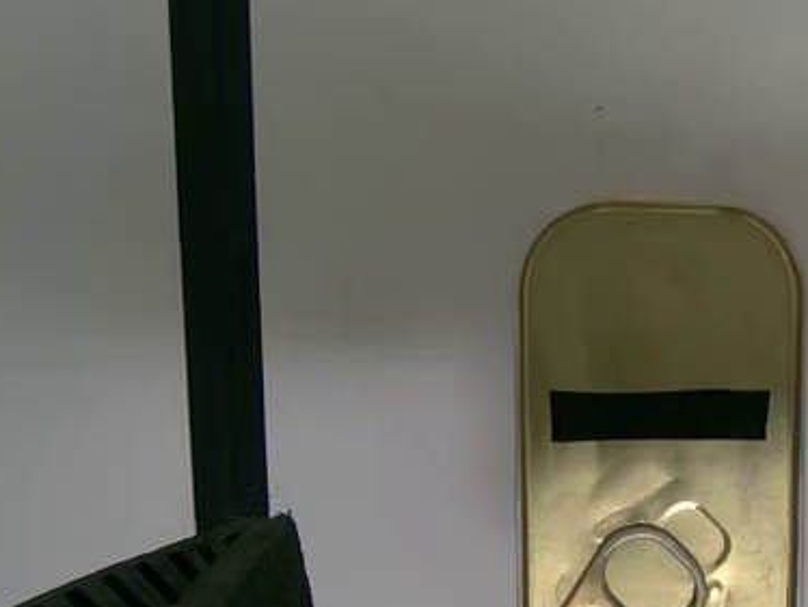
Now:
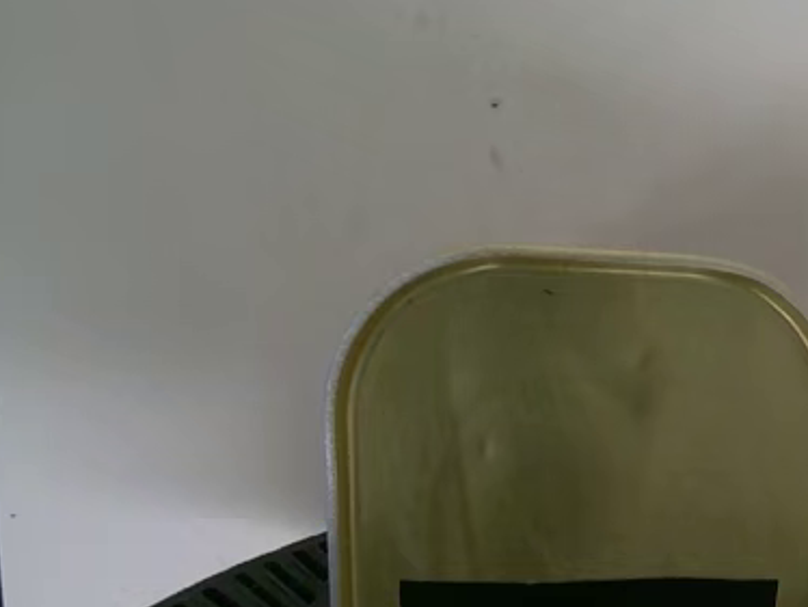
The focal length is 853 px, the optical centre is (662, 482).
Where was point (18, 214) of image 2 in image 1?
[292, 194]
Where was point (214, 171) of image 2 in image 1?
[421, 160]
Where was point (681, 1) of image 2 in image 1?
[729, 35]
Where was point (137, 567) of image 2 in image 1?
[363, 436]
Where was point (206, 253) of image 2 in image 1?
[415, 215]
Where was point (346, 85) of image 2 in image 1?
[509, 99]
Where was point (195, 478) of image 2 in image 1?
[405, 371]
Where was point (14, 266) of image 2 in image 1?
[287, 229]
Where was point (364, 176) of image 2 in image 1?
[520, 159]
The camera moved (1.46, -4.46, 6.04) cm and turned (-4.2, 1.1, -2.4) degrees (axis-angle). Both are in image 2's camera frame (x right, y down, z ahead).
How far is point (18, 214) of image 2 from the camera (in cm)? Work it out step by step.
Match in image 1: (292, 194)
Lens distortion: too large to triangulate
Estimated depth ≈ 13.6 cm
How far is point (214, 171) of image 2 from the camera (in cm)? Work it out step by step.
Match in image 1: (421, 160)
Lens distortion: small
Without the rotation = (421, 160) rotated by (4.2, -1.1, 2.4) degrees = (411, 74)
Disparity in x = 411 - 214 = 197 px
Pixels from centre = 411 - 662 = -251 px
Depth = (focal length * move right - pixels from centre * move ahead) / disparity = (853 * 1.46 - (-251) * 6.04) / 197 = (1245.38 - (-1516.04)) / 197 = 2761.42 / 197 = 14.0 cm
